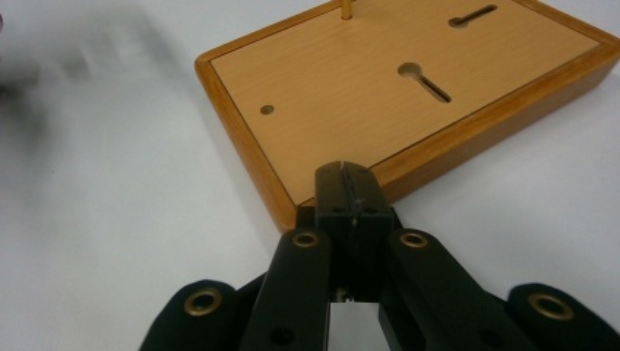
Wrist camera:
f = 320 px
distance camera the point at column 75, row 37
I'd say 24.2 cm.
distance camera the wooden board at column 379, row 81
I'd say 14.6 cm.
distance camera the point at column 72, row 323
I'd say 11.9 cm.
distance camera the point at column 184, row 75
I'd say 19.9 cm.
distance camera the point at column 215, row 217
I'd say 13.8 cm.
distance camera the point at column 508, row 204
I'd say 12.5 cm.
